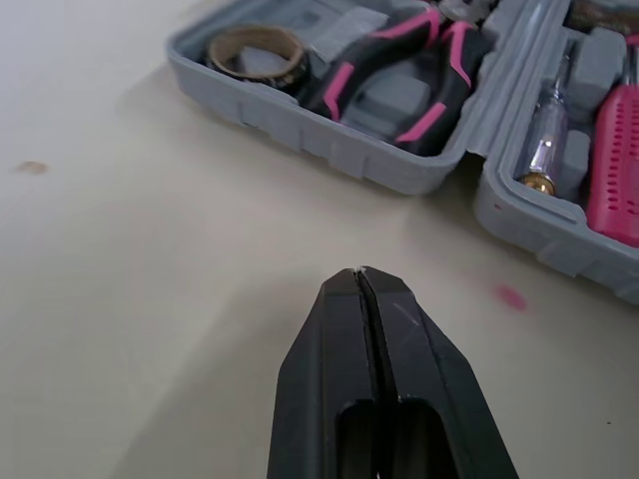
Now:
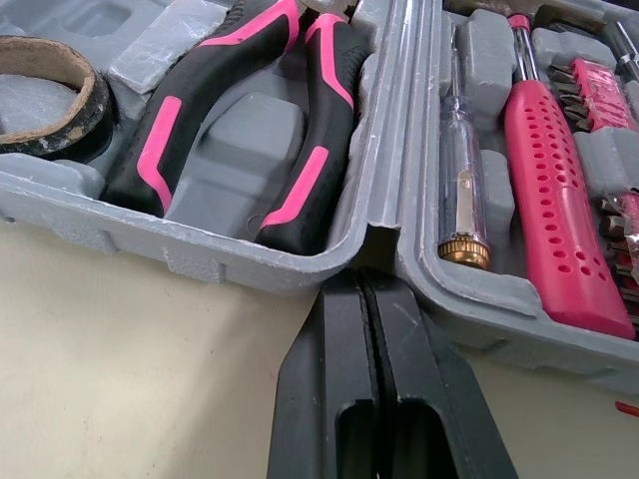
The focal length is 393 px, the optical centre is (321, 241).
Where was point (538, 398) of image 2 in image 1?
[577, 300]
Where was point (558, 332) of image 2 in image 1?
[593, 235]
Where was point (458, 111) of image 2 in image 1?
[557, 99]
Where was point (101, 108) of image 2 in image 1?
[303, 67]
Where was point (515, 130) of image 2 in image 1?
[604, 119]
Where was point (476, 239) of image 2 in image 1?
[546, 176]
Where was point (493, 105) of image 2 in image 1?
[591, 101]
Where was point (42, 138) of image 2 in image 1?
[272, 78]
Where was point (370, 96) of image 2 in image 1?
[485, 78]
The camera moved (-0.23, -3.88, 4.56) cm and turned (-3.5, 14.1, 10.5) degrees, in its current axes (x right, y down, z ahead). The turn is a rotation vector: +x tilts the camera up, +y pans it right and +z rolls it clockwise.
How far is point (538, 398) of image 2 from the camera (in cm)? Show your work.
In image 1: (577, 300)
Lens distortion: small
Without the rotation = (577, 300) rotated by (3.5, -14.1, -10.5) degrees = (459, 237)
Shift in y = 237 - 398 = -161 px
Pixels from centre = 237 - 241 = -4 px
Depth = (focal length * move down - pixels from centre * move ahead) / shift = (393 * (-3.88) - (-4) * 4.56) / (-161) = (-1524.84 - (-18.24)) / (-161) = -1506.6 / (-161) = 9.4 cm
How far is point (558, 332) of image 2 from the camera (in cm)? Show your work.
In image 1: (593, 235)
Lens distortion: small
Without the rotation = (593, 235) rotated by (3.5, -14.1, -10.5) degrees = (463, 178)
Shift in y = 178 - 332 = -154 px
Pixels from centre = 178 - 241 = -63 px
Depth = (focal length * move down - pixels from centre * move ahead) / shift = (393 * (-3.88) - (-63) * 4.56) / (-154) = (-1524.84 - (-287.28)) / (-154) = -1237.56 / (-154) = 8.0 cm
